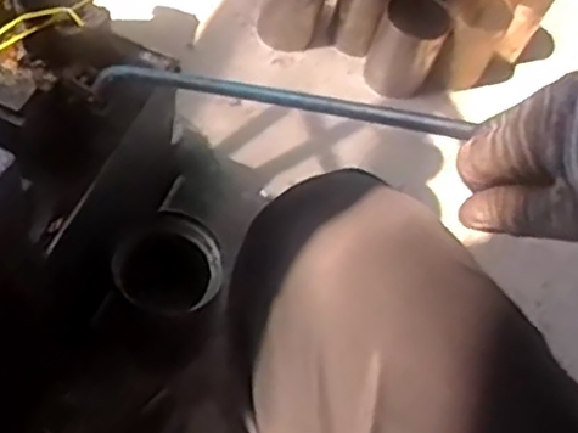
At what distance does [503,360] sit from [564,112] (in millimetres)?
167

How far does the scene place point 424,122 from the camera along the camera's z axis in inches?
20.67

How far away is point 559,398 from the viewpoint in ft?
1.76

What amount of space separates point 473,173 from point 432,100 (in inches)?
31.32

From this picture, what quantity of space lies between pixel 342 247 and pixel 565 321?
0.66 m

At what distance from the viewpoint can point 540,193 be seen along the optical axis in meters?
0.43

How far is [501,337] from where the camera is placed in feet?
1.69

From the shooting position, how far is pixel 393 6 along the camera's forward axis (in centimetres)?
111.4

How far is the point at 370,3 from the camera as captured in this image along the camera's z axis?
45.46 inches

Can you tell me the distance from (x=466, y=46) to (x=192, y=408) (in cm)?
63.5

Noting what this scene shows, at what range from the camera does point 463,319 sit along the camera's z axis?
1.663 ft

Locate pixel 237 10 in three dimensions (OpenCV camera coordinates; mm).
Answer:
(-83, -334, 1272)

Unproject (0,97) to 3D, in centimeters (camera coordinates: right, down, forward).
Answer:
(-25.2, -10.3, 66.4)

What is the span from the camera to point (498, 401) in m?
0.51

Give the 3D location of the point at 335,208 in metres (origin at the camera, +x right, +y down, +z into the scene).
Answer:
(0.028, -0.006, 0.528)

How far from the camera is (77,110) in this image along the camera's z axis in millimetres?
718
